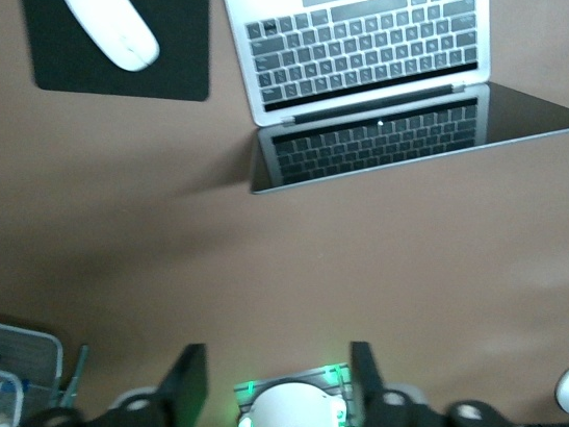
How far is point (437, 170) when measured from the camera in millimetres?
543

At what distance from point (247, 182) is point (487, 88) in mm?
326

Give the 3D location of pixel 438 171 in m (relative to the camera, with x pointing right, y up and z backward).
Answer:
(0.212, 0.058, -0.544)

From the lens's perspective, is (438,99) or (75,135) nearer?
(438,99)

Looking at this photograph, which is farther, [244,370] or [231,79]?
[244,370]

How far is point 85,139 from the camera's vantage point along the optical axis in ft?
1.696

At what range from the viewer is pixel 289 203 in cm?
55.7

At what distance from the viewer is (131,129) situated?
514 millimetres

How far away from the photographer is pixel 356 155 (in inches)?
14.17

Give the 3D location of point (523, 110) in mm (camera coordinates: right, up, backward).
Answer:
(234, 100, -380)

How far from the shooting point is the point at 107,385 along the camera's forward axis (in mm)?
671

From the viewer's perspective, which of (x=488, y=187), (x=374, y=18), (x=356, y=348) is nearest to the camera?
(x=356, y=348)

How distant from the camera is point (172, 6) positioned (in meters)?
0.462

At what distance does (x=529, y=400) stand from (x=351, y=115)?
63.0 centimetres

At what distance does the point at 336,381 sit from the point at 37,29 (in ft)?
2.118

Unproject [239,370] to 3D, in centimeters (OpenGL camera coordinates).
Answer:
(-7.3, -25.7, -66.6)

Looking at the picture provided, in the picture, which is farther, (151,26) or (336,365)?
(336,365)

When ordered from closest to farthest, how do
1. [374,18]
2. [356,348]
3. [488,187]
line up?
[356,348], [374,18], [488,187]

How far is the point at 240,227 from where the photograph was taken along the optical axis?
568 millimetres

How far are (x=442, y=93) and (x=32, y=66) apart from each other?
496 millimetres

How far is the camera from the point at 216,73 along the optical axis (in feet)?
1.608

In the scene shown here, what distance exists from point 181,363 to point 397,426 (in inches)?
3.02

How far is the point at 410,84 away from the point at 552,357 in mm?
545
